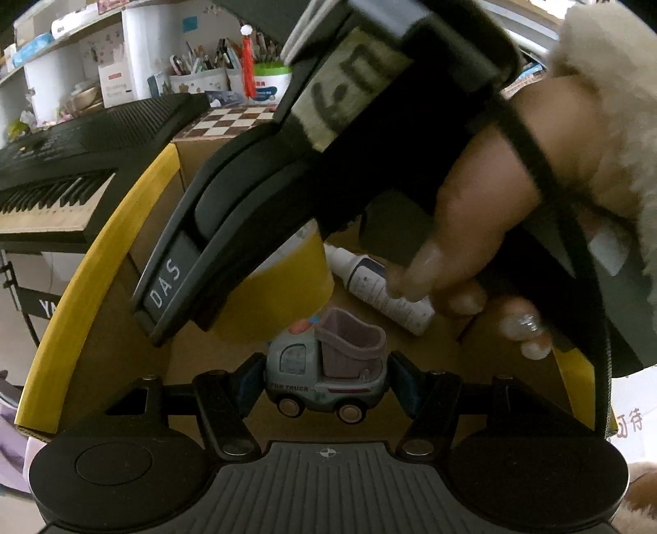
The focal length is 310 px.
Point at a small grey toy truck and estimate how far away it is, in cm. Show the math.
Location: (327, 366)
Edges: (267, 357), (386, 370)
Apparent size = √((386 − 267)² + (370 − 357)²) = 120 px
Real size ≈ 4.9 cm
Depth = focal length × real size ÷ apparent size = 310 × 4.9 ÷ 120 = 12.7 cm
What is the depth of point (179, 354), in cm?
21.1
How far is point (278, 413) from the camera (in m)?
0.191
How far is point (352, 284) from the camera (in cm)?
24.1
